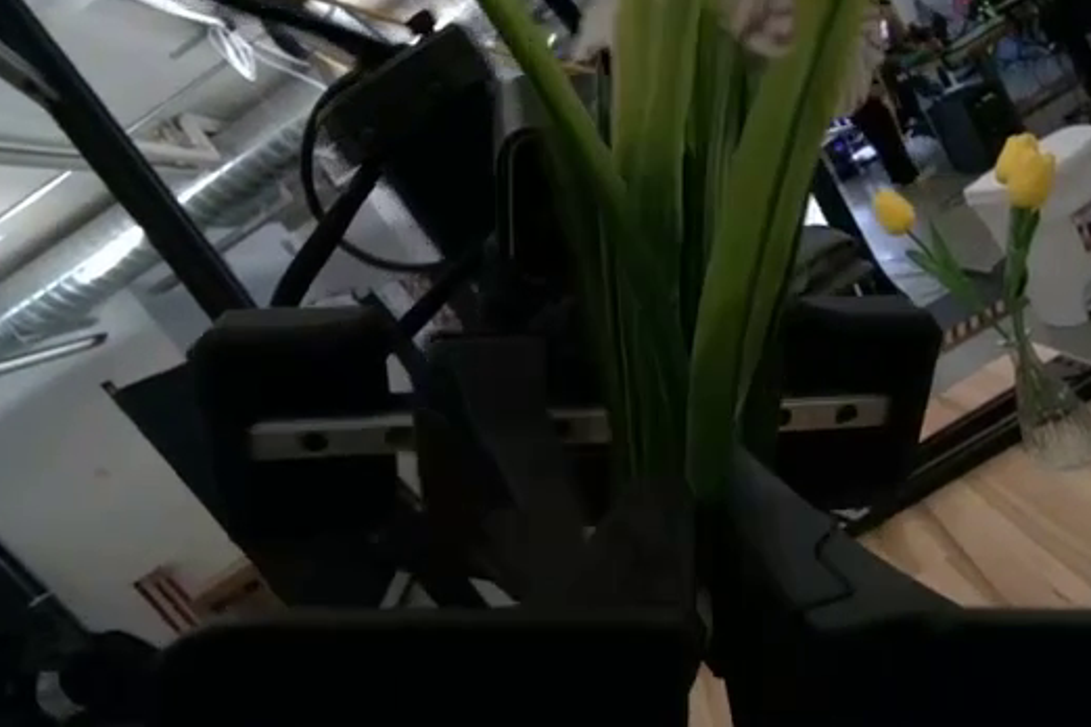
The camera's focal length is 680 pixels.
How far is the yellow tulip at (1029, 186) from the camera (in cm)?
54.2
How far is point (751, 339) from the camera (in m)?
0.100
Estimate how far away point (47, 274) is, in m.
4.164
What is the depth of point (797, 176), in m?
0.094
